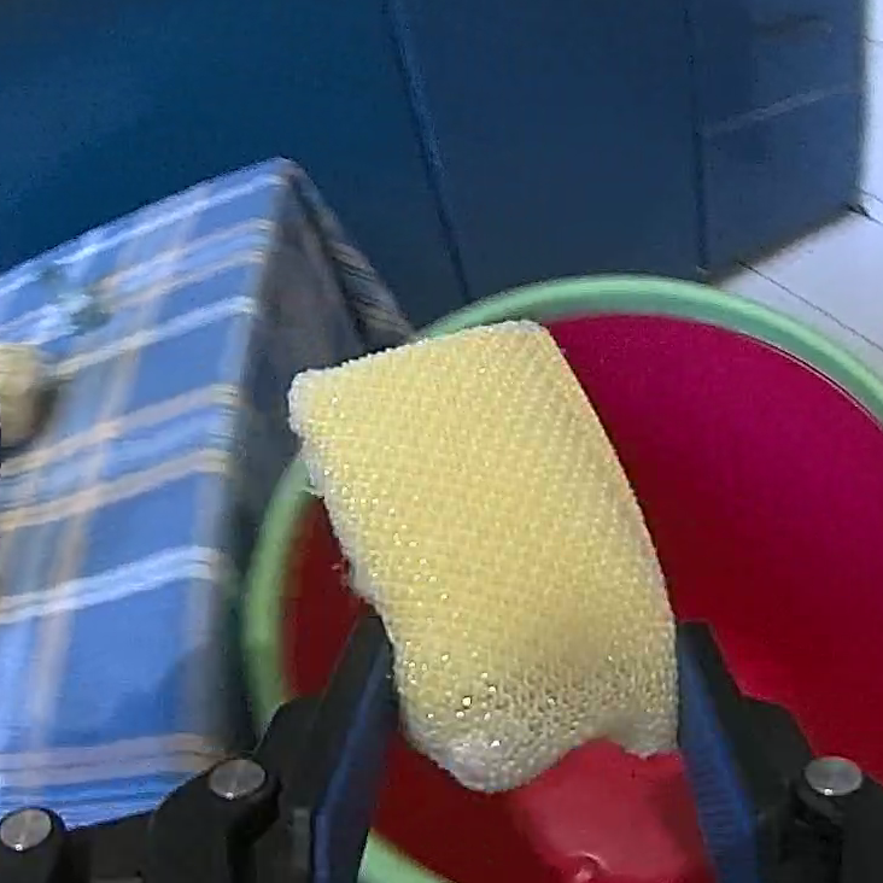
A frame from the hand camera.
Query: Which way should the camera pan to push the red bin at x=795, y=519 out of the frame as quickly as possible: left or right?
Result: Left
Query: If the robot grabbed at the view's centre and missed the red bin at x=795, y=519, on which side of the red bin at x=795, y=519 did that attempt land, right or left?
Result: Left
